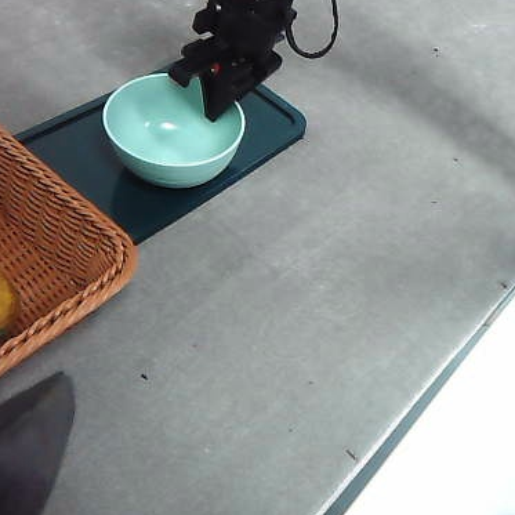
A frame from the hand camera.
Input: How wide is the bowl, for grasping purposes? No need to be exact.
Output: 119 mm
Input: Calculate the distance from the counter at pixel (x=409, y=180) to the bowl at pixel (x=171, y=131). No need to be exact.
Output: 238 mm
